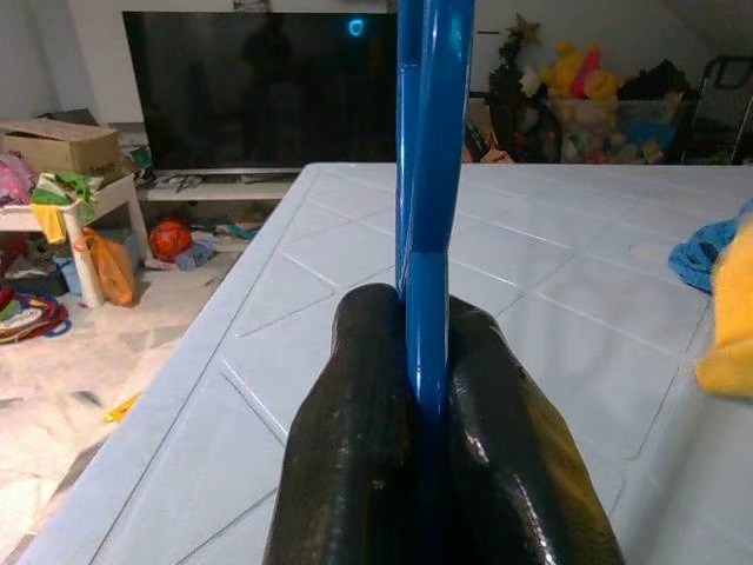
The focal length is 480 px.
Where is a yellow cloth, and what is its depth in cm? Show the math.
Location: (51, 218)
Edge pixels: (42, 204), (61, 242)
Span in pixels = sqrt((61 - 42)**2 + (242 - 204)**2) = 42 px
True span ~ 13.7 cm
Distance from the camera = focal length * true span / span in pixels = 480 * 13.7 / 42 = 156.6 cm
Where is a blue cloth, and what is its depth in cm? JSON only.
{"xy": [694, 258], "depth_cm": 39.1}
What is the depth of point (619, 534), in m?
0.188
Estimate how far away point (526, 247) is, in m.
0.470
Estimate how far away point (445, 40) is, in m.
0.064
